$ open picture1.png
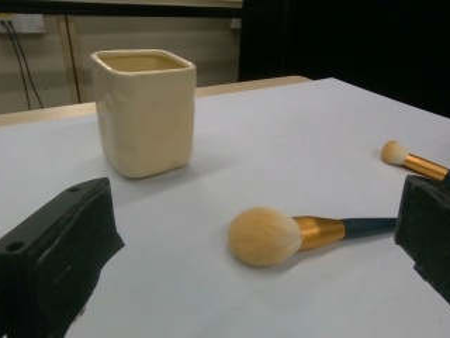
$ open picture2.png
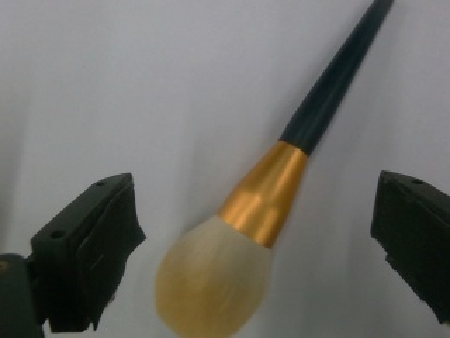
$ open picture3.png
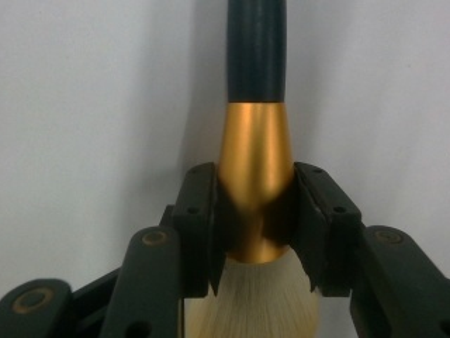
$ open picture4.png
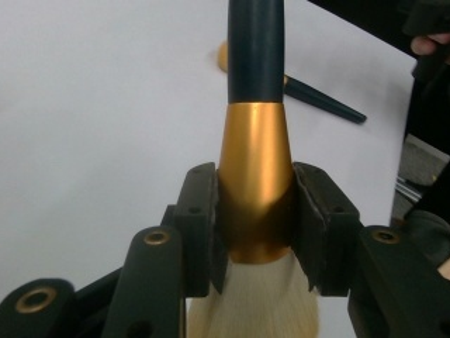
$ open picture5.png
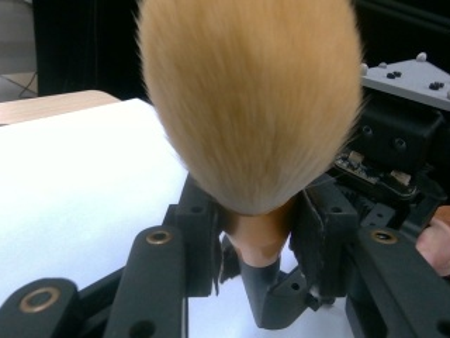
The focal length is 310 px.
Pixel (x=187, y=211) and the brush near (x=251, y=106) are 3.5 centimetres apart.
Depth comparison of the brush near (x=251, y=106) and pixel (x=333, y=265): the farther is pixel (x=333, y=265).
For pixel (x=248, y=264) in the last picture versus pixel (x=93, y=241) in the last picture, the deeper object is pixel (x=93, y=241) in the last picture.
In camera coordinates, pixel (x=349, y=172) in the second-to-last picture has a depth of 28.4 centimetres.
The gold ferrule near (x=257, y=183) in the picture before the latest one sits 7.9 centimetres from the camera.
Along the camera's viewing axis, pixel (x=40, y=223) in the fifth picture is 28.3 centimetres out.
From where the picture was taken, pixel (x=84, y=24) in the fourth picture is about 30.1 centimetres away.
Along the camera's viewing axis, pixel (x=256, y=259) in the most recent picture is 9.4 centimetres out.
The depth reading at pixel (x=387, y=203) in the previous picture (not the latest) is 27.4 centimetres.
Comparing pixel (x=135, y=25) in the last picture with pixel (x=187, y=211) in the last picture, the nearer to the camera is pixel (x=187, y=211) in the last picture.
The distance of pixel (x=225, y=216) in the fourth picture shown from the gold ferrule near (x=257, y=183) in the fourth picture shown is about 1.3 centimetres.
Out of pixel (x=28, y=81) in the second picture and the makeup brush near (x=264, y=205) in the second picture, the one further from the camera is pixel (x=28, y=81) in the second picture.
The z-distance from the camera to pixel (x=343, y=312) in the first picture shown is 20.6 centimetres.
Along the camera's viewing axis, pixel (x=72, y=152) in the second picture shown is 15.5 centimetres out.
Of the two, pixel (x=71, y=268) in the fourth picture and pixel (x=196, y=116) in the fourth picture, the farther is pixel (x=196, y=116) in the fourth picture.
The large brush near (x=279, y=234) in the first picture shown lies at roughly 22.4 centimetres from the camera.
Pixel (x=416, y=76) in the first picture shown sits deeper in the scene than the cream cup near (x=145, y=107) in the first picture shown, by 76.5 centimetres.
